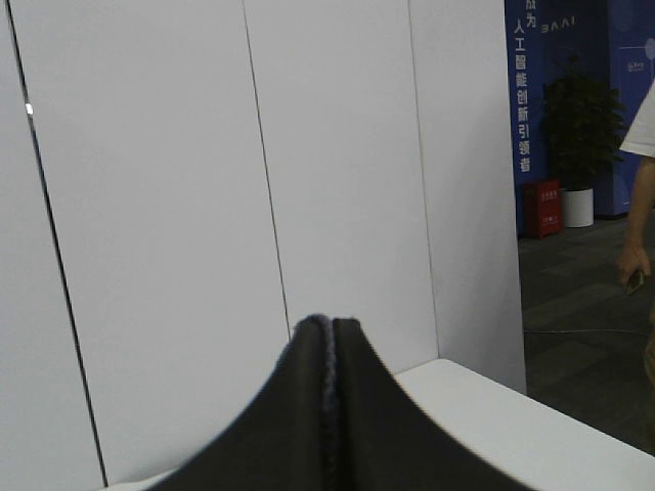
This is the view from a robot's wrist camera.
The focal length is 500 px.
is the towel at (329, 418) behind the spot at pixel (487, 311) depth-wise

no

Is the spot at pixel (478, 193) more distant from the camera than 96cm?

yes

